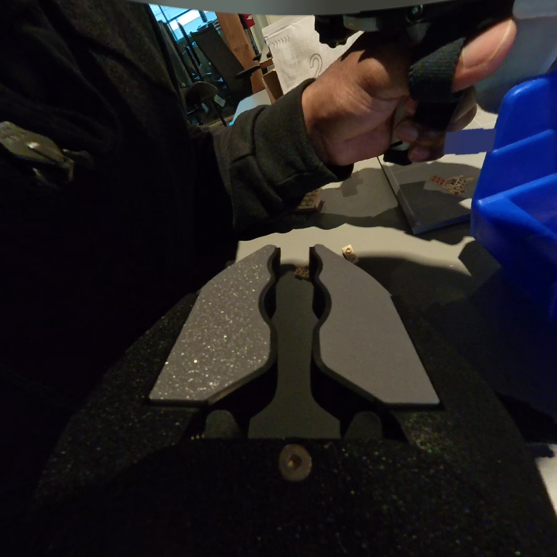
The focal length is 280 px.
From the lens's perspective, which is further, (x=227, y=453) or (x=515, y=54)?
(x=515, y=54)

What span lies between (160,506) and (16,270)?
0.502 ft

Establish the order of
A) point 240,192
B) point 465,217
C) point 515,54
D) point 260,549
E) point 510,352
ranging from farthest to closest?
point 240,192, point 465,217, point 510,352, point 515,54, point 260,549

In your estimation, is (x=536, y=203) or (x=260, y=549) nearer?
(x=260, y=549)

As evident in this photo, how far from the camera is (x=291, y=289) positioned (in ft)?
0.777

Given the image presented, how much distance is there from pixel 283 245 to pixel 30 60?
0.671 feet

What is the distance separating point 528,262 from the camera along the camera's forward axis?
0.124m

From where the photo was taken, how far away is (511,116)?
4.83 inches

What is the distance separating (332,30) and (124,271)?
217 millimetres

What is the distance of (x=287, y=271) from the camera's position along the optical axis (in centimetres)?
25.4

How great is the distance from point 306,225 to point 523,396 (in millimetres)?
213

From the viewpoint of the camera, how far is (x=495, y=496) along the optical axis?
0.048m

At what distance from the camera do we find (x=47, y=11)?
0.156 m

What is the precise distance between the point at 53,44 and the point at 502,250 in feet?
0.868

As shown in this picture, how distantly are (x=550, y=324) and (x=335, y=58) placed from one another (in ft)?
1.540

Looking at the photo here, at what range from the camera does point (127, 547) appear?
4.3cm

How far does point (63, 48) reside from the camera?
16.0 centimetres

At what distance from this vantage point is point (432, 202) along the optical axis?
0.758 feet

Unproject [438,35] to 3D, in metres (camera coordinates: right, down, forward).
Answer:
(0.073, -0.111, 0.120)

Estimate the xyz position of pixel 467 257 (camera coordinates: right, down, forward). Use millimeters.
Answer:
(132, -15, 187)

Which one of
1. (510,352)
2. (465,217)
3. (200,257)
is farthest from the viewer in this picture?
(200,257)

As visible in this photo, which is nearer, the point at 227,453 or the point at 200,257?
the point at 227,453

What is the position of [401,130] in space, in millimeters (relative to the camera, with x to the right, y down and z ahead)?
(82, -98, 177)
